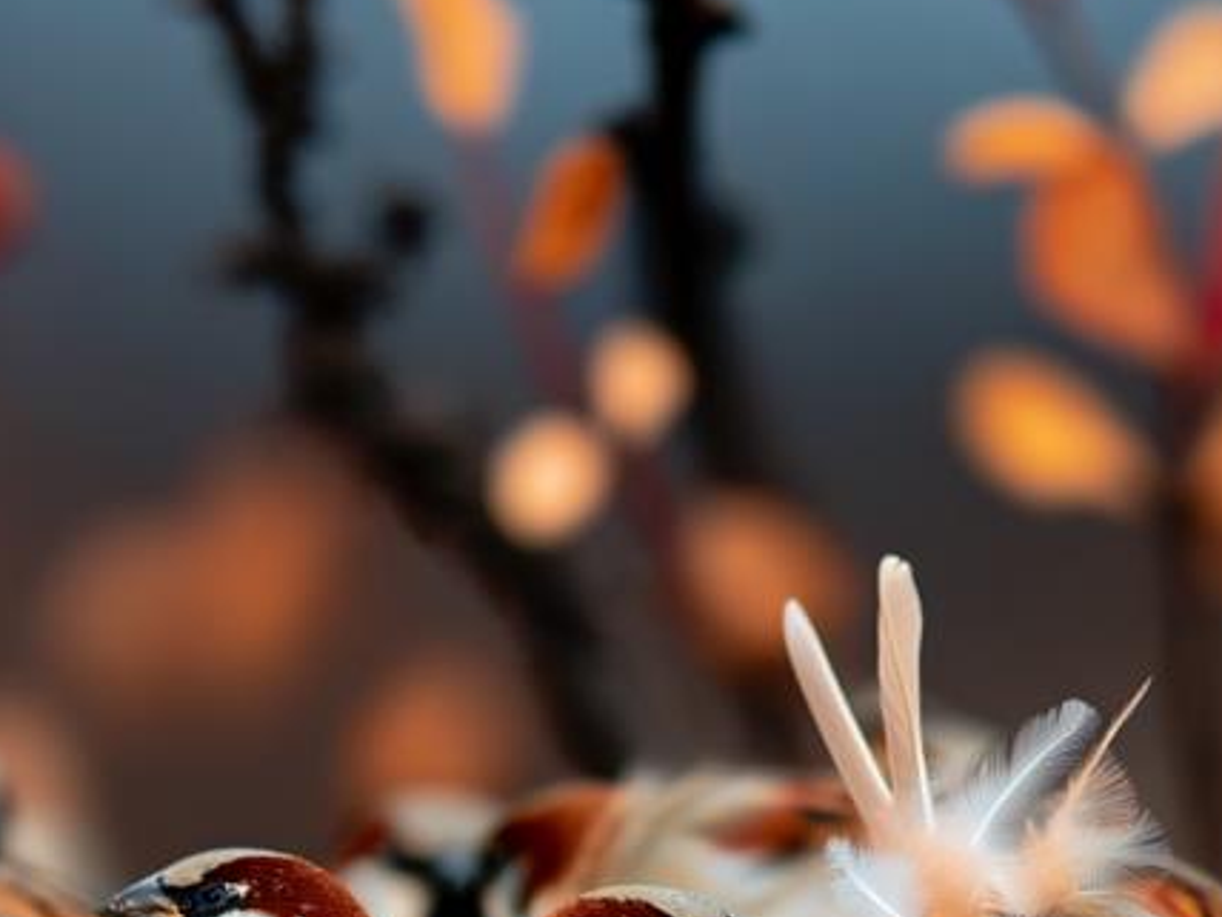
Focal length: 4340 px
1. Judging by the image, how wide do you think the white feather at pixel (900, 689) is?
To fit around the white feather at pixel (900, 689), the fingers should spread 0.7 cm.
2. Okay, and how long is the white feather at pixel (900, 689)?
Taking its longest dimension, the white feather at pixel (900, 689) measures about 4.3 cm.
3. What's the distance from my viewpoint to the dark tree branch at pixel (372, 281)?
By my estimate, the dark tree branch at pixel (372, 281) is 93.6 cm from the camera.
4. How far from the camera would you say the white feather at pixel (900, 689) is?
By my estimate, the white feather at pixel (900, 689) is 68.3 cm from the camera.
